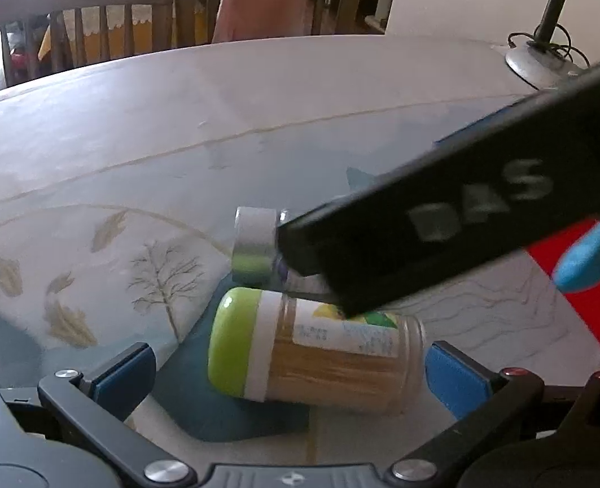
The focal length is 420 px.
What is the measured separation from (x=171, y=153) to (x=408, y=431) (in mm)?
227

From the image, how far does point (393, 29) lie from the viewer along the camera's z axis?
3.453 ft

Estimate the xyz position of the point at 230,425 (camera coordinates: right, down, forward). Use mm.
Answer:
(-29, 76, 164)

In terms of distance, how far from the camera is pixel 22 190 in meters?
0.237

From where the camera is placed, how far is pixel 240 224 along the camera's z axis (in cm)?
19.1

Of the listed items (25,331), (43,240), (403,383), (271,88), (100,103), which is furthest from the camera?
(271,88)

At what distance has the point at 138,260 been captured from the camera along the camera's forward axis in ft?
0.706

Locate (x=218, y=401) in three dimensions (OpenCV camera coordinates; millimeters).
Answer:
(-35, 67, 171)

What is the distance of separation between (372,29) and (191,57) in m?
2.892

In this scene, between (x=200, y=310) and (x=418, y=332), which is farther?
(x=200, y=310)

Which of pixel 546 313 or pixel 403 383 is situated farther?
pixel 546 313

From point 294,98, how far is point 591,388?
1.062ft

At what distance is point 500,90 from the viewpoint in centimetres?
45.3

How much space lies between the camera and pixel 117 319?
0.189 m

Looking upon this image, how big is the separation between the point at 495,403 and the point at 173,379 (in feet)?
0.453

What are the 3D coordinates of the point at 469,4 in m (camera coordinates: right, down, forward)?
(0.397, -0.555, 0.813)

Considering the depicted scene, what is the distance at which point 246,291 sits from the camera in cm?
16.1

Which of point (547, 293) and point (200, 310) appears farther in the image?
point (547, 293)

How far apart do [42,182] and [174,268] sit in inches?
4.89

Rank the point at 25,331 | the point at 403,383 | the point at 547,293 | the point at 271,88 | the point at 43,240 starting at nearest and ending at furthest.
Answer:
the point at 403,383 < the point at 25,331 < the point at 43,240 < the point at 547,293 < the point at 271,88

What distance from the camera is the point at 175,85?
344 mm

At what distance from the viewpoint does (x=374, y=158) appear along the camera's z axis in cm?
30.5

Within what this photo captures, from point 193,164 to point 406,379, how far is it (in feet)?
0.648
